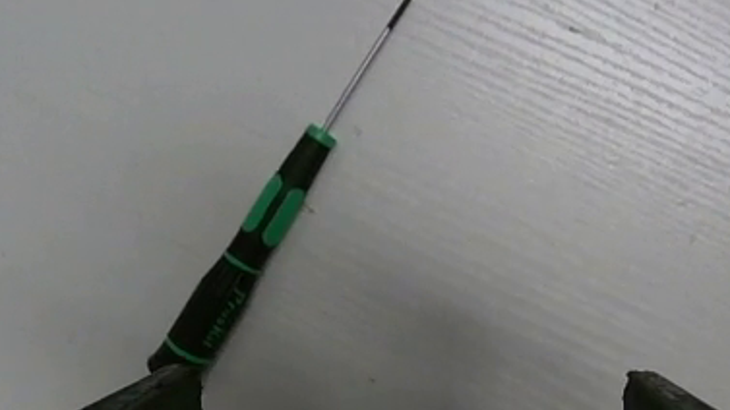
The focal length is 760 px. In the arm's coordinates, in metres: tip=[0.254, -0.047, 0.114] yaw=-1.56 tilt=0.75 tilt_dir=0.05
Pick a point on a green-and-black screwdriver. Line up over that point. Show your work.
Green-and-black screwdriver: at (246, 265)
Where the gripper would land: (434, 309)
Offset right in the image ≈ -0.060 m
Offset up in the image ≈ 0.016 m
Image right, in the arm's axes = (cos(yaw), sin(yaw)) = (cos(-1.56), sin(-1.56)) = (0.011, -1.000)
Image up, in the arm's axes = (-sin(yaw), cos(yaw)) = (1.000, 0.011)
Move = offset right × image right + offset up × image up = -0.060 × (0.011, -1.000) + 0.016 × (1.000, 0.011) = (0.015, 0.060) m
Goal = tip + move = (0.254, -0.047) + (0.015, 0.060) = (0.269, 0.013) m
Length of the move = √(0.015² + 0.060²) = 0.062 m
Lined up before moving (within 0.02 m)? 0.062 ≥ 0.02, so no
